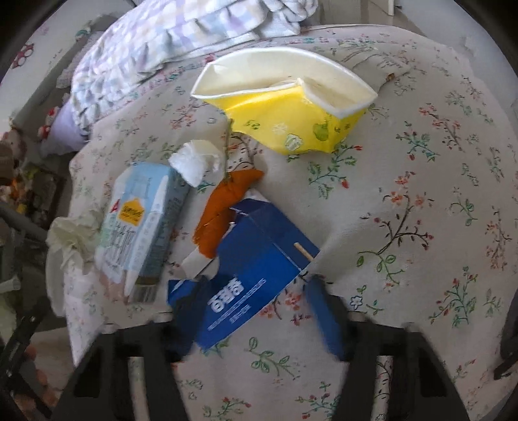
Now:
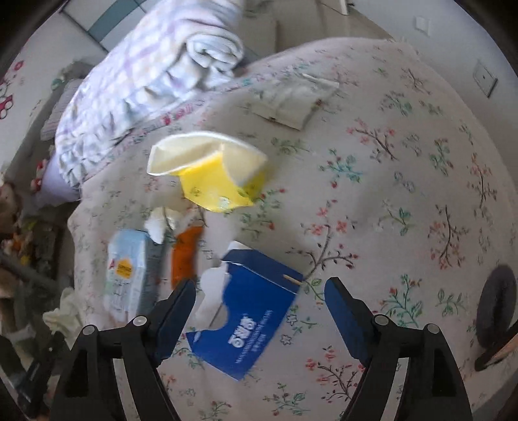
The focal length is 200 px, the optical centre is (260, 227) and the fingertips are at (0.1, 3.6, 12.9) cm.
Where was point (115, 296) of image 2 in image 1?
[112, 247]
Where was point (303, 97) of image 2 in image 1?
[378, 66]
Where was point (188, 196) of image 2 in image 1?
[242, 129]
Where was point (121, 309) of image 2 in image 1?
[118, 266]
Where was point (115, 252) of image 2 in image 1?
[123, 191]
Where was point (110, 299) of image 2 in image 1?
[105, 251]
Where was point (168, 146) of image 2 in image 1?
[229, 63]
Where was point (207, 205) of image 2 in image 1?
[268, 141]
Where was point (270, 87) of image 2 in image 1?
[341, 49]
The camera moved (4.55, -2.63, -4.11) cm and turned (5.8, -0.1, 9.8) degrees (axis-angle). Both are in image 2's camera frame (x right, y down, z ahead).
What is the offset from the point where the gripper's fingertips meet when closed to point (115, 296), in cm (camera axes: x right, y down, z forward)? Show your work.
In image 1: (112, 247)
Lens distortion: too large to triangulate
Estimated depth ≈ 17.4 cm
Right of the camera ≈ -16.6 cm
Down from the camera ≈ 7.8 cm
From the fingertips = (right, down, depth) − fingertips = (-16.6, 7.8, 17.4) − (0.1, 3.6, 12.9) = (-16.7, 4.2, 4.5) cm
Between the fingers? no
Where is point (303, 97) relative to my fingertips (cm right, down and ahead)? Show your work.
In image 1: (378, 66)
Lens distortion: too large to triangulate
Estimated depth ≈ 18.7 cm
Right of the camera ≈ 4.8 cm
Down from the camera ≈ -14.7 cm
From the fingertips = (right, down, depth) − fingertips = (4.8, -14.7, 18.7) − (0.1, 3.6, 12.9) = (4.7, -18.3, 5.8) cm
Between the fingers? no
